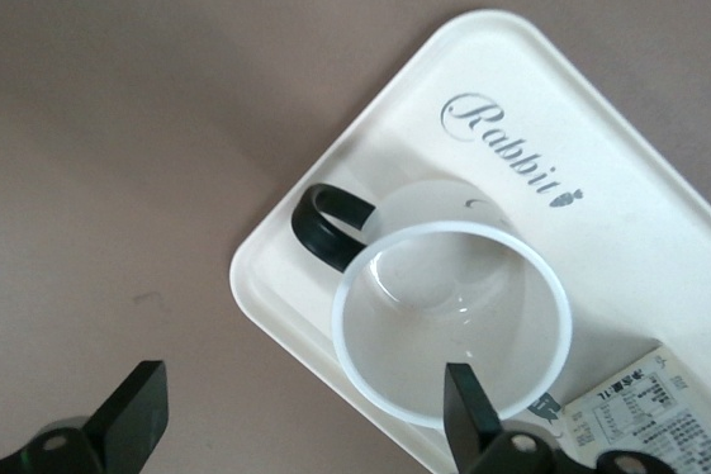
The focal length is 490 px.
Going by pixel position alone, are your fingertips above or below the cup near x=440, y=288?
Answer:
Below
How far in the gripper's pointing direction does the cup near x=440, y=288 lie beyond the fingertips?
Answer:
12.0 centimeters
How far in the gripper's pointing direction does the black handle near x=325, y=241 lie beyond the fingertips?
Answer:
4.8 centimeters
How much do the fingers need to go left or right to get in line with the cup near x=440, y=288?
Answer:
Right 7.0 centimeters
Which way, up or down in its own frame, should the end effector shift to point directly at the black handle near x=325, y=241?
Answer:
Up
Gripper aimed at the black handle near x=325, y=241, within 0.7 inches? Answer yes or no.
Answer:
No
